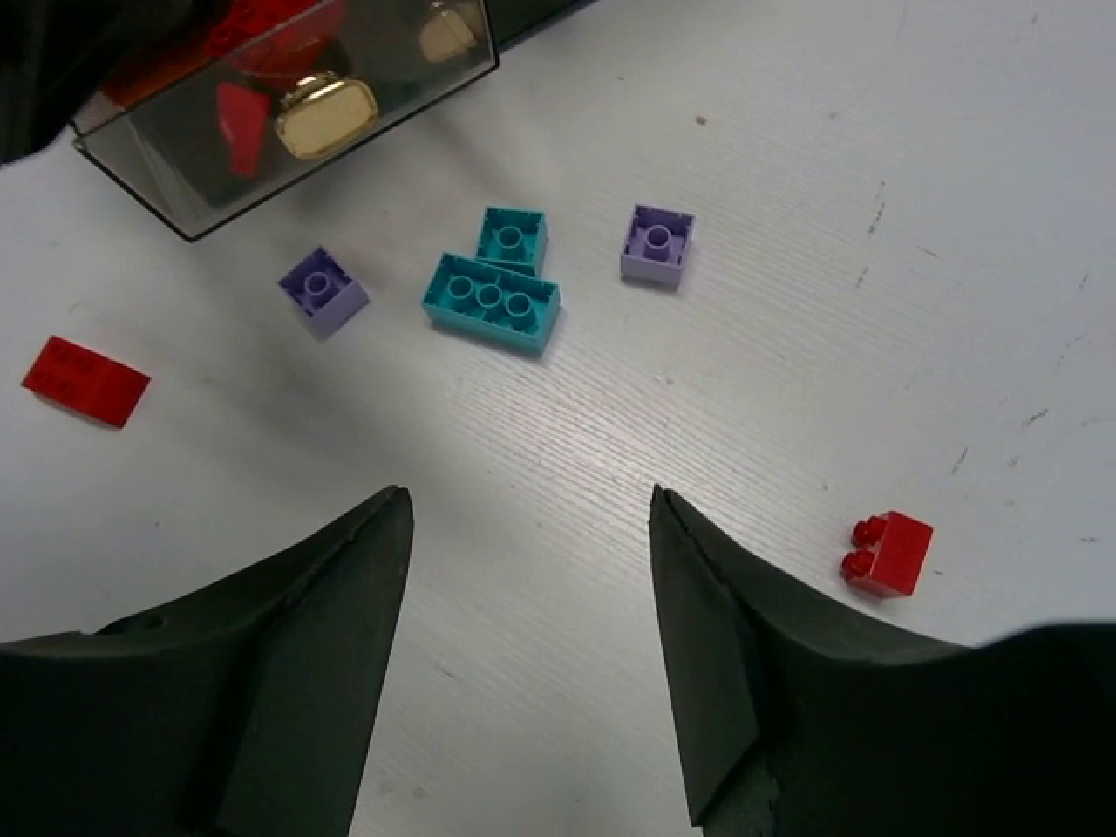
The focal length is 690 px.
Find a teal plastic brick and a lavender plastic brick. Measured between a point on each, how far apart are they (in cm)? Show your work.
Teal plastic brick: pixel (494, 304), depth ≈ 34.2 cm
Lavender plastic brick: pixel (326, 295), depth ≈ 35.7 cm
Difference in the image plane ≈ 8.9 cm
Depth difference = 35.7 - 34.2 = 1.5 cm
Total distance = sqrt(difference in the image plane^2 + depth difference^2) = sqrt(8.9^2 + 1.5^2) = 9.0 cm
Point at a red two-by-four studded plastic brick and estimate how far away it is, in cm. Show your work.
Pixel: (72, 375)
Edge pixels: (37, 361), (135, 403)
Size in the image = sqrt((135 - 37)^2 + (403 - 361)^2) = 107 px
Physical size ≈ 5.5 cm
Depth = focal length * physical size / size in the image = 690 * 5.5 / 107 = 35.5 cm
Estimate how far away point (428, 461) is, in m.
0.347
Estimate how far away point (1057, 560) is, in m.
0.309
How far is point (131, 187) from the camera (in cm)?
25.6
